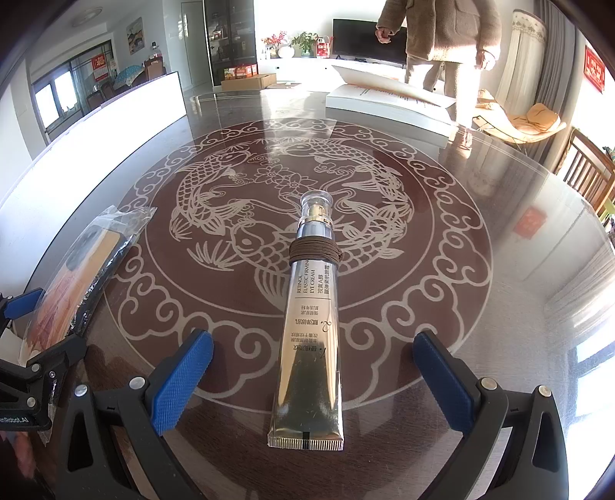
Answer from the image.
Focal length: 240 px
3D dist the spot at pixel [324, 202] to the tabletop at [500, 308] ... 15 cm
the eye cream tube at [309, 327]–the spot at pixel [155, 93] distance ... 47 cm
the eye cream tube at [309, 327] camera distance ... 10 cm
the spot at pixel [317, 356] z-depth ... 9 cm
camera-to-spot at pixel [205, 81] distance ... 301 cm
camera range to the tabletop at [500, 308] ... 13 cm
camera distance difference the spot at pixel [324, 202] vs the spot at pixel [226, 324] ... 4 cm
